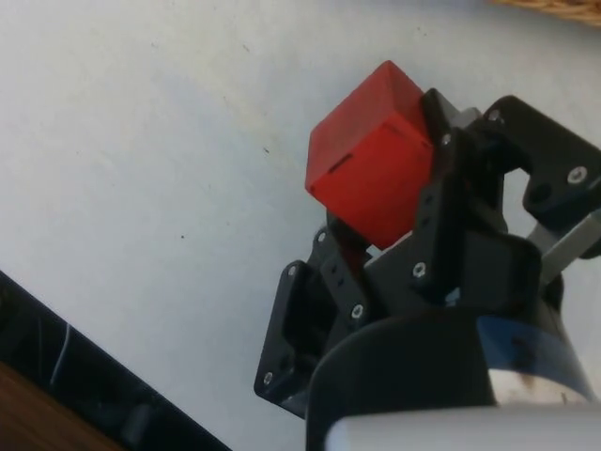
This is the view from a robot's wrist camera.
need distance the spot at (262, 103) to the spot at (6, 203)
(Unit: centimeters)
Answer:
Best guess: 24.0 centimeters.
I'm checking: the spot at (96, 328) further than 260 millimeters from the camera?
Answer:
Yes
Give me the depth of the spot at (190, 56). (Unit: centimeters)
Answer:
It's 35.9 centimeters away.
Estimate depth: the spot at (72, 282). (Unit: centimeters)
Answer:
That's 51.1 centimeters.
